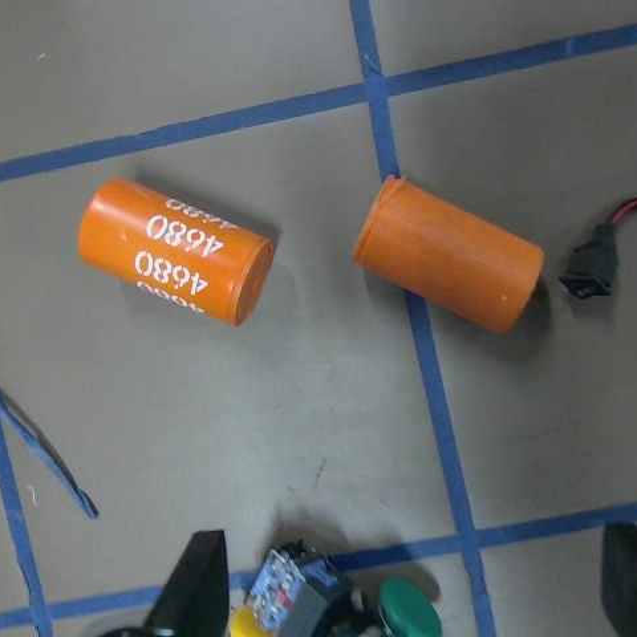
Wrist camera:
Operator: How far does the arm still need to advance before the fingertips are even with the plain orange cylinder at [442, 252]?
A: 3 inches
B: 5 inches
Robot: B: 5 inches
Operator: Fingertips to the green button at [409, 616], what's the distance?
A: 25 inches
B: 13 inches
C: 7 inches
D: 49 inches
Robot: C: 7 inches
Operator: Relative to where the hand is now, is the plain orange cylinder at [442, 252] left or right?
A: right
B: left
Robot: A: right
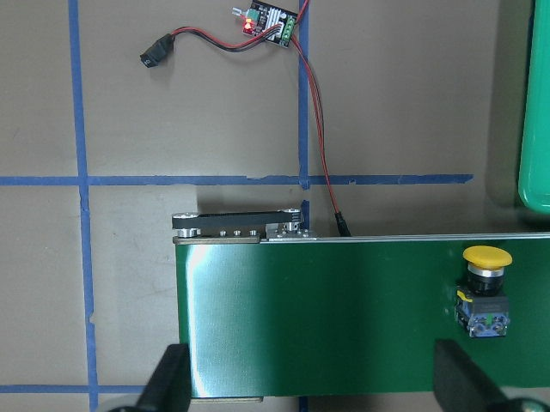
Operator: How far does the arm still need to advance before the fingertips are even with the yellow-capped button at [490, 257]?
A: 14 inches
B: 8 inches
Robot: B: 8 inches
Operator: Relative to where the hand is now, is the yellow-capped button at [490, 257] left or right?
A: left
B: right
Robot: B: right
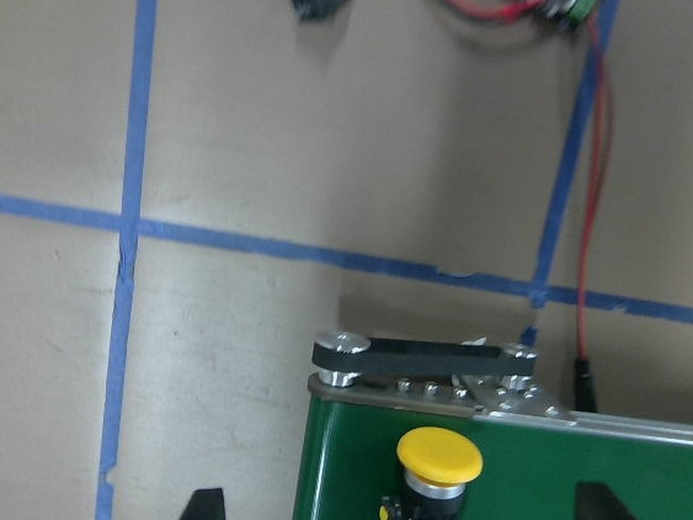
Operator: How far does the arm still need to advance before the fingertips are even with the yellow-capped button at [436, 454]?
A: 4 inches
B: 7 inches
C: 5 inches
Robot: C: 5 inches
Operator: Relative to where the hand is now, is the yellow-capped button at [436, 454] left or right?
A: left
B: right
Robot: B: right
